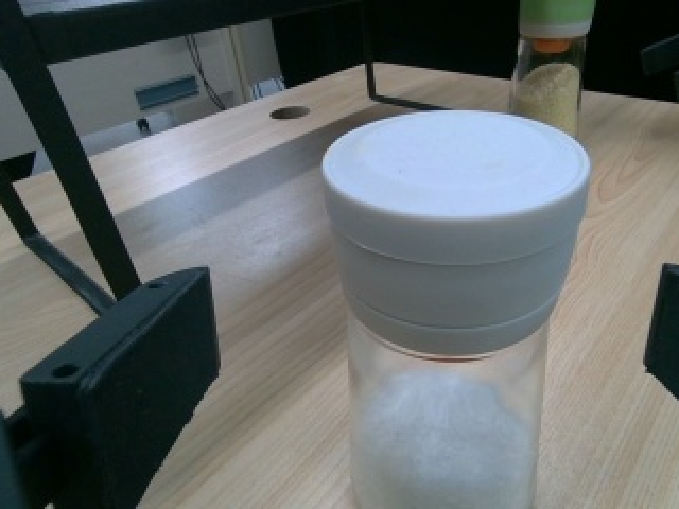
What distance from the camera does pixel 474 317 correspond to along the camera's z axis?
85 mm

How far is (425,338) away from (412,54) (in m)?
1.001

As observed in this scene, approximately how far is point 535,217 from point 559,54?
33.8cm

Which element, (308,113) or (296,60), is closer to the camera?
(308,113)

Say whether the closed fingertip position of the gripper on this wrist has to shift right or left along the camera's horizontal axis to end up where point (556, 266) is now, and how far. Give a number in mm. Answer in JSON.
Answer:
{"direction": "right", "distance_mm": 21}

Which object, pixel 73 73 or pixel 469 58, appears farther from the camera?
pixel 73 73

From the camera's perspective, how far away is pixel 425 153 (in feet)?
0.300

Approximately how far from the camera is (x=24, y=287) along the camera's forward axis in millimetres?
300

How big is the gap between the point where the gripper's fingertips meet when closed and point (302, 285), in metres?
0.167

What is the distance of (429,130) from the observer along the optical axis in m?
0.101

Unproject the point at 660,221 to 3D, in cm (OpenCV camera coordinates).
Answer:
(21.8, -2.2, 29.2)

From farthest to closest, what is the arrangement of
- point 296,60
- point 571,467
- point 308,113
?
point 296,60
point 308,113
point 571,467

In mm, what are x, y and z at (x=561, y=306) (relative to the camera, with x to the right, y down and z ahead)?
(117, 28, 234)

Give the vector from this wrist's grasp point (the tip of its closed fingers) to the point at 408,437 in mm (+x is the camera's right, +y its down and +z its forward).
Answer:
(-3, 39, 1)

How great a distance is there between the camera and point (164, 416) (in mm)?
76

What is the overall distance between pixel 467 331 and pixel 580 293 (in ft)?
0.612

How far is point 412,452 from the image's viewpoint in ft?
0.374

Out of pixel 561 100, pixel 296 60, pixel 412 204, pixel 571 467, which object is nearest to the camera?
pixel 412 204

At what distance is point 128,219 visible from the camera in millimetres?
365

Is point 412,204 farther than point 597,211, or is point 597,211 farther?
point 597,211

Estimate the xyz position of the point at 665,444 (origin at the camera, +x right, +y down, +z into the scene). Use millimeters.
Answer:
(125, 73, 165)

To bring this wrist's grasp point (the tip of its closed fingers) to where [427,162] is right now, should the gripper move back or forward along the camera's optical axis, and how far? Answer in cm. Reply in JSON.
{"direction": "back", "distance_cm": 2.3}

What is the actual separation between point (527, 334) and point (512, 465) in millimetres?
45

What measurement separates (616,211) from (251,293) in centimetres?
25.4

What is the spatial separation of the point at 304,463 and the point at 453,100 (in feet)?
1.603

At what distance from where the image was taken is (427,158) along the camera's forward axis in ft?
0.295

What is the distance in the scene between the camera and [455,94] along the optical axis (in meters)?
0.578
